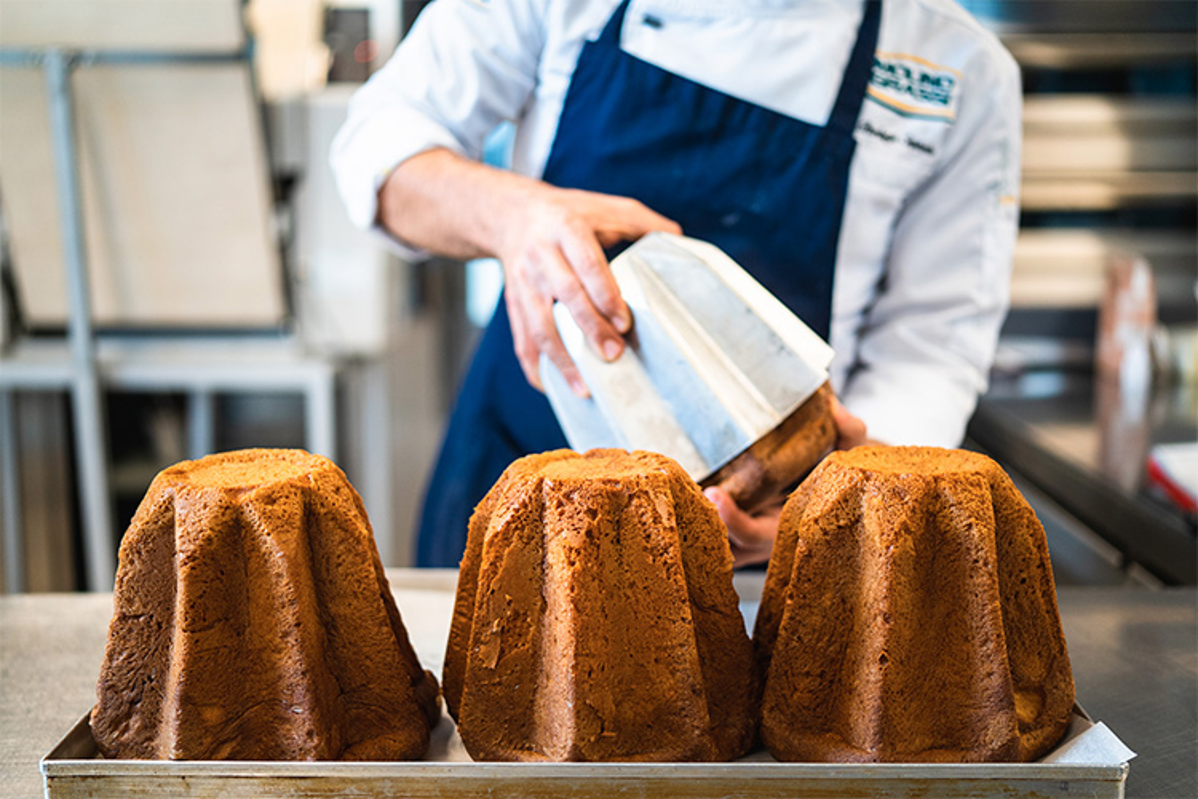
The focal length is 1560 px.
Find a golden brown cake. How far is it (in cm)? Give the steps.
Location: (257, 622)
Edges: (142, 500), (388, 759)
Apparent span = sqrt((388 - 142)^2 + (759 - 500)^2) = 357 px
Real span ≈ 21.5 cm
Distance = focal length * real span / apparent span = 1560 * 21.5 / 357 = 93.9 cm
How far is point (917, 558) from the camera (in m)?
0.955
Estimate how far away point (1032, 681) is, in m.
0.972
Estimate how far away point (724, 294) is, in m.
1.097
